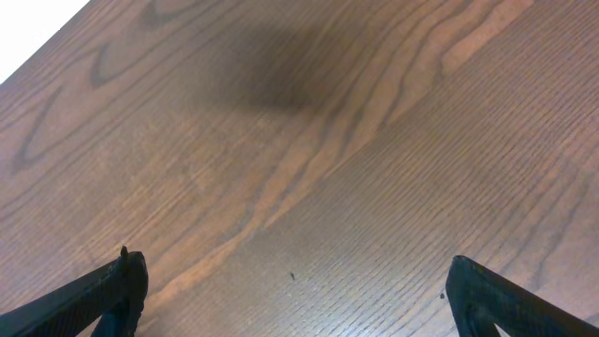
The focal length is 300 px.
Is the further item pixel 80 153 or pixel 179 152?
pixel 80 153

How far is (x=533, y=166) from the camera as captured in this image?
0.829 ft

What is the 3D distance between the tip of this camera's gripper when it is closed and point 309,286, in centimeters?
19.5

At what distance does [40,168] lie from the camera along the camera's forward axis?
34.5 cm

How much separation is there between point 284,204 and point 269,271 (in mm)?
64

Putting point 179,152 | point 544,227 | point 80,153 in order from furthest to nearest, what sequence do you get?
point 80,153, point 179,152, point 544,227

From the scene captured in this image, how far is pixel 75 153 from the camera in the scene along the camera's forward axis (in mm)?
339

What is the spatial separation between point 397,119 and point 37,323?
0.272 meters

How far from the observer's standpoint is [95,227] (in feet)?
1.060

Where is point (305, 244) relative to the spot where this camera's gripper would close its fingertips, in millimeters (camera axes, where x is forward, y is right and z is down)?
(185, 8, 37)

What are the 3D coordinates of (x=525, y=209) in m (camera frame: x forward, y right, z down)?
(0.250, 0.190, 0.035)

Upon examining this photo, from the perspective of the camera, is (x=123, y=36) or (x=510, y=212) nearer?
(x=510, y=212)

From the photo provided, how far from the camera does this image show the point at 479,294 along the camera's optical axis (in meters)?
0.078

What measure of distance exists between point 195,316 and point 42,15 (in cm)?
37.7

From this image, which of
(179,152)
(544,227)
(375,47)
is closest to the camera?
(544,227)

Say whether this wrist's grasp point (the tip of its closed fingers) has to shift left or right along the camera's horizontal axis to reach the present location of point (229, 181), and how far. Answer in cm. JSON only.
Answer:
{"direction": "left", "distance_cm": 6.6}

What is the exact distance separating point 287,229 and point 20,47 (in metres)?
0.376

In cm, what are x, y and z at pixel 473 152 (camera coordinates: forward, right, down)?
(26.3, 15.4, -1.3)

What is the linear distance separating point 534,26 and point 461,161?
137 mm

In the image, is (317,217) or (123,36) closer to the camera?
(317,217)

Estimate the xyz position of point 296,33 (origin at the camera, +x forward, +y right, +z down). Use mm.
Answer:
(308, -1, -136)

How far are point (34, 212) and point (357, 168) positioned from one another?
0.361 meters

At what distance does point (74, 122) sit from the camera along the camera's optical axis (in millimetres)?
345

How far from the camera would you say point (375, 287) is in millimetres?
264

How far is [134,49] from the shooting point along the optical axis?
34.2cm

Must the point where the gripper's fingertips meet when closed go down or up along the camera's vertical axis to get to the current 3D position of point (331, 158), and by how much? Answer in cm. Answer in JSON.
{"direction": "up", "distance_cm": 4.3}

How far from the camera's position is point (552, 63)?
260 millimetres
